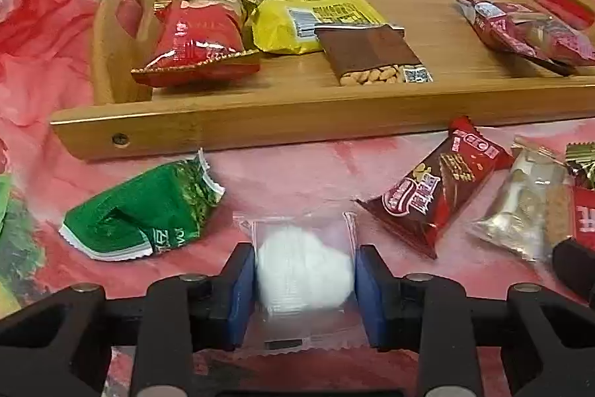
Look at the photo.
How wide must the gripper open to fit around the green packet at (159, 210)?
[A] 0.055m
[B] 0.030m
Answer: B
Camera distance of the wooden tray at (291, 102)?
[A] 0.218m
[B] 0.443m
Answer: A
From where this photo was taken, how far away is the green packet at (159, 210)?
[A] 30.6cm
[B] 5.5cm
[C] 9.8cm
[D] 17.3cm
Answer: D
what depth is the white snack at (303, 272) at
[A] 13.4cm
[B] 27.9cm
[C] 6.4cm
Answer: A
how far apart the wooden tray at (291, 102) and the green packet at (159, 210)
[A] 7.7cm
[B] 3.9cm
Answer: A
